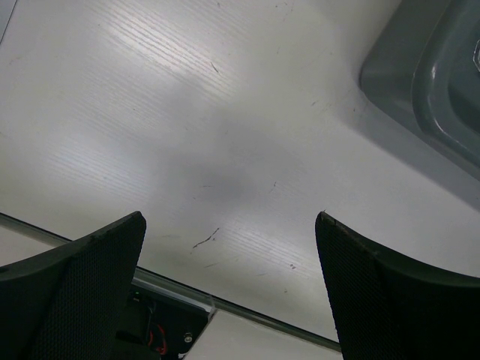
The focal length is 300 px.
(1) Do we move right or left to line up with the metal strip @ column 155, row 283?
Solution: left
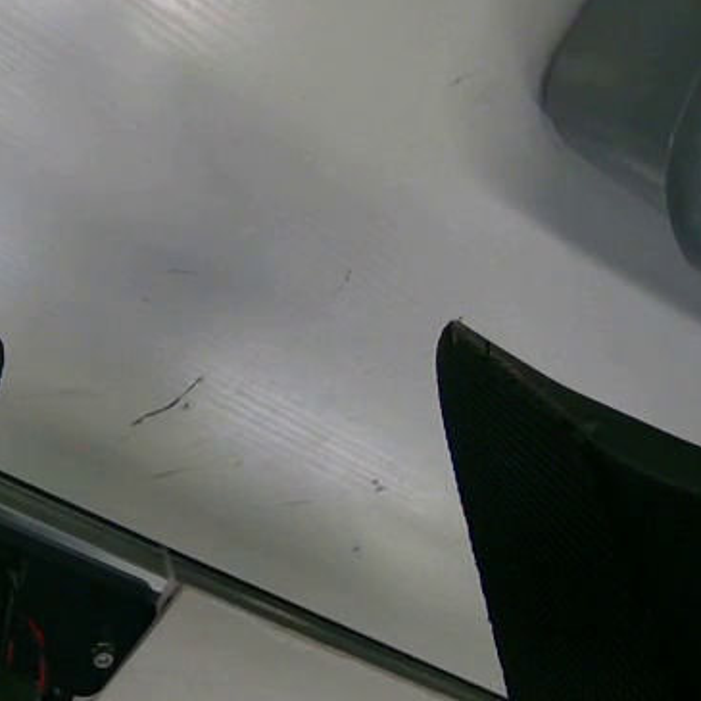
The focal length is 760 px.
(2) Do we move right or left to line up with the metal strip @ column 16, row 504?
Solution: left
